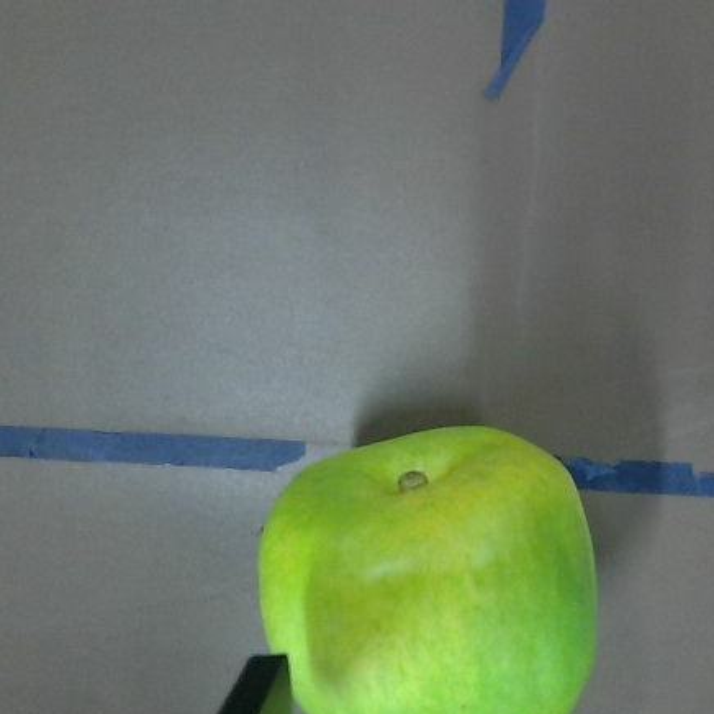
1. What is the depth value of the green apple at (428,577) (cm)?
15.2 centimetres.
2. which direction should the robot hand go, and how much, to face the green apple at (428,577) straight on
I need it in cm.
Left 1.8 centimetres and up 2.1 centimetres.
